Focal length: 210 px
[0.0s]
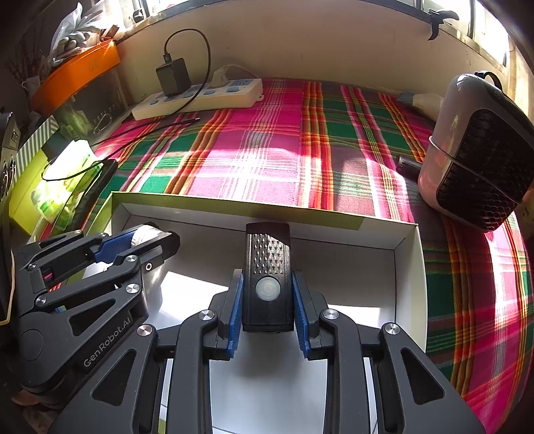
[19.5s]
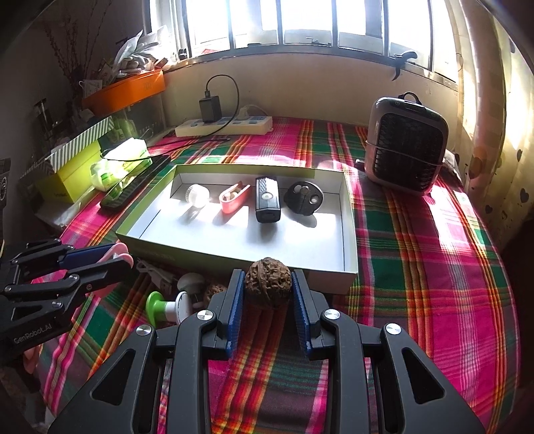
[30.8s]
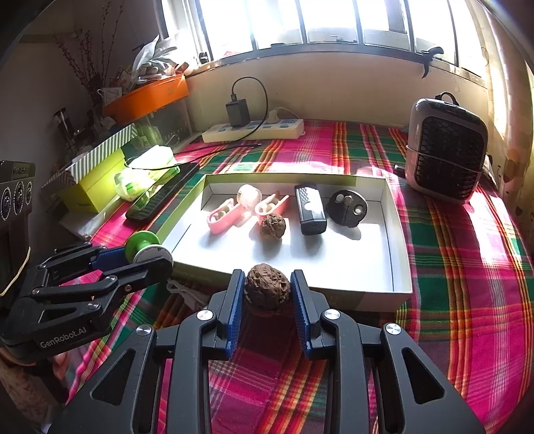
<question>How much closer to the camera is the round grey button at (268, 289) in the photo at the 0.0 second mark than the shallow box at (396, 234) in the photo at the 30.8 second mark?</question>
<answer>58 mm.</answer>
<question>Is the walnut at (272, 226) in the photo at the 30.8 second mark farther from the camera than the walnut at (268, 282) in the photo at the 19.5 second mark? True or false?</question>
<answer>True.</answer>
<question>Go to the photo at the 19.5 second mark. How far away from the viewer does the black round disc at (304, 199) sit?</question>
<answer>233 mm.</answer>
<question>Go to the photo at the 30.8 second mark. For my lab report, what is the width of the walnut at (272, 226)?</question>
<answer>26 mm.</answer>
